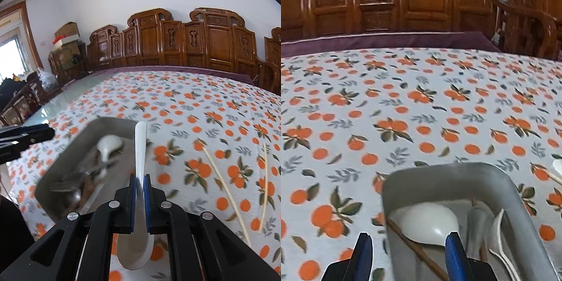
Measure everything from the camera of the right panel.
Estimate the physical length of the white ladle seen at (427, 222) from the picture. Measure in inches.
2.6 inches.
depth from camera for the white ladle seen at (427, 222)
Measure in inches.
It's roughly 9.3 inches from the lens.
